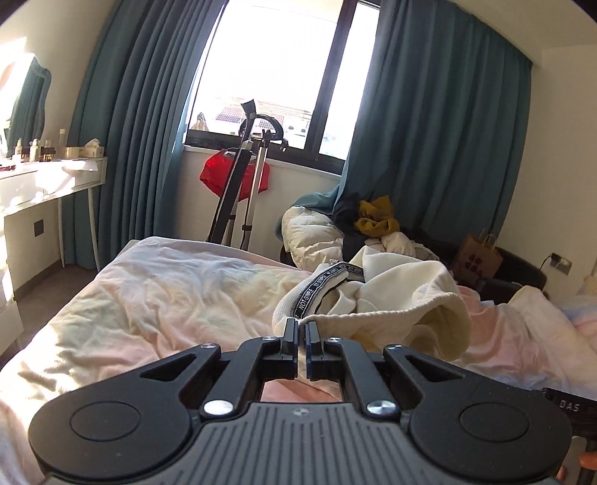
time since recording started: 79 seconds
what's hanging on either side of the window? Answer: blue-green curtains
Tell me the distance from the viewpoint to the point near <231, 181>. Answer: From the viewpoint of this photo, the point near <231, 181> is 3.0 ft away.
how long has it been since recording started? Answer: it's been 79 seconds since recording started.
How far is pixel <175, 289> from me, looking through this camera? Answer: The picture puts pixel <175, 289> at a depth of 1.5 ft.
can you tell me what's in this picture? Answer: a black gripper reaches over a bed with pastel bedding and a cream garment on it, in a sunny bedroom with a window, teal curtains and a white vanity table.
Is the bed near <157, 299> or is the paper bag near <476, 257> the farther one from the camera? Answer: Seen from the camera, of the bed near <157, 299> and the paper bag near <476, 257> the further one is the paper bag.
Please determine how far apart the paper bag near <476, 257> and the bed near <157, 299> are. Answer: The real-world distance between the paper bag near <476, 257> and the bed near <157, 299> is approximately 6.4 ft.
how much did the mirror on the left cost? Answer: can't tell from the photo
